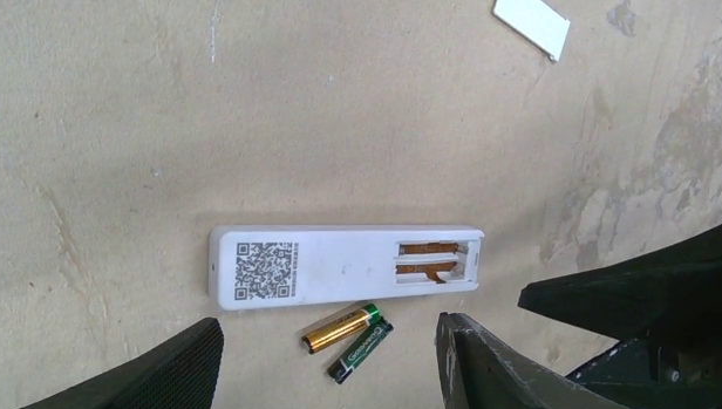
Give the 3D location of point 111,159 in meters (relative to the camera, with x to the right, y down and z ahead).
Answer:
(-0.101, -0.018, 0.205)

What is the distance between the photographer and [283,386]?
0.25 meters

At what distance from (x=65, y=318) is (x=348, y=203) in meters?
0.14

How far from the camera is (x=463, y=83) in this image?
291 mm

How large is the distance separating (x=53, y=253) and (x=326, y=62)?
14.6 cm

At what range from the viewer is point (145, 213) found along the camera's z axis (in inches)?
8.41

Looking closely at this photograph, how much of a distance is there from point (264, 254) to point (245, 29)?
0.326ft

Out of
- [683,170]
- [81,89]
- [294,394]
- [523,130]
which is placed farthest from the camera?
[683,170]

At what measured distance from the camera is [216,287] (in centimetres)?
21.3

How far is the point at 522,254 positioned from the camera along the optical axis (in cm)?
33.1

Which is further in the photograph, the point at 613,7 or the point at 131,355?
the point at 613,7

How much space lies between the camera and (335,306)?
0.866 ft

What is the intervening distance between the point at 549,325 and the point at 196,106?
0.28 metres

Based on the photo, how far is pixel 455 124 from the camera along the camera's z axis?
0.29m

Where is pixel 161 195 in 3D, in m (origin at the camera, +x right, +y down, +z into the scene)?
(-0.085, -0.004, 0.216)

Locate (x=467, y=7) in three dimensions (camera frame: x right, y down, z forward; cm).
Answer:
(5.9, -10.9, 28.6)

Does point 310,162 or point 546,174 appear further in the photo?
point 546,174

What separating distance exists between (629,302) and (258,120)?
0.19 metres

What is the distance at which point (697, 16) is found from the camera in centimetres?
39.9

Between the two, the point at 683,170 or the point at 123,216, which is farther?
the point at 683,170

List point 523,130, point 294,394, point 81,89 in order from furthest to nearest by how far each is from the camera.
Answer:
point 523,130
point 294,394
point 81,89

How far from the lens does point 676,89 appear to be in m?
0.40

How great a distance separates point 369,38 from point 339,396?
0.624ft
